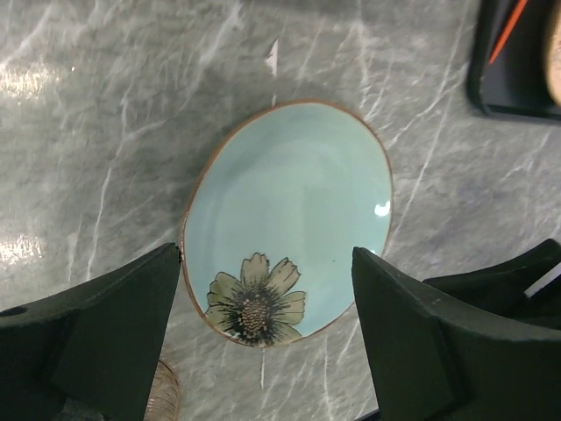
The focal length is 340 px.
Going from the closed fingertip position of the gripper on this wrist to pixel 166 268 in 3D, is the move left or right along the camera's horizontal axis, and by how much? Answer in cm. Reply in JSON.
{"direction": "left", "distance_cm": 3.8}

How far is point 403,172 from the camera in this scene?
363 millimetres

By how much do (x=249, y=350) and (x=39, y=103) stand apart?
0.26m

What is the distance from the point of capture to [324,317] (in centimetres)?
31.3

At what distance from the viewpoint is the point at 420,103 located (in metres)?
0.35

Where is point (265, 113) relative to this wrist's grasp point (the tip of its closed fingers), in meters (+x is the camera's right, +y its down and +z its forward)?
(-0.003, -0.082, 0.073)

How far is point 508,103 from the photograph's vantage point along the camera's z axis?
416mm

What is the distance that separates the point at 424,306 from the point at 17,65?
0.24 metres

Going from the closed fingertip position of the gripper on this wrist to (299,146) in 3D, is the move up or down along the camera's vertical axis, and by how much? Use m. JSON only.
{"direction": "up", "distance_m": 0.067}

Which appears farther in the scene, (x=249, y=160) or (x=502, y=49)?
(x=502, y=49)

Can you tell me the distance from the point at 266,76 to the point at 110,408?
0.768ft

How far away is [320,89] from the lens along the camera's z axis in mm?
287

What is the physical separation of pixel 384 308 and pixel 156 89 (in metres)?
0.20

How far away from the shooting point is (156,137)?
9.26 inches

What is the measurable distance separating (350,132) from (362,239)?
0.10 m

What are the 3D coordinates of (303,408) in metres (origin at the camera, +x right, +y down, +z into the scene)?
(0.028, 0.223, 0.389)

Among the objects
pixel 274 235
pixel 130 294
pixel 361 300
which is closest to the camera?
pixel 130 294

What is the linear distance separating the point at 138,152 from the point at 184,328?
0.15 meters

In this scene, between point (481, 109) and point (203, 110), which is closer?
point (203, 110)

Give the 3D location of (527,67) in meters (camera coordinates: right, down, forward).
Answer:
(0.302, -0.176, 0.414)

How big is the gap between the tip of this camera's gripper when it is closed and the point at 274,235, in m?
0.12

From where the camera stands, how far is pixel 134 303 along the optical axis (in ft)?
0.34

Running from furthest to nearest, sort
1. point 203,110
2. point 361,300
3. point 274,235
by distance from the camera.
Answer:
point 274,235
point 203,110
point 361,300

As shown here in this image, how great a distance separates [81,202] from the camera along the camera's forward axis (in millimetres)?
224

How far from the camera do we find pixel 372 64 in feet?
1.00

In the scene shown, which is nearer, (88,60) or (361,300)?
(361,300)

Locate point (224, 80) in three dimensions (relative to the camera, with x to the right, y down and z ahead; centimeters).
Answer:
(-3.9, -9.6, 24.7)
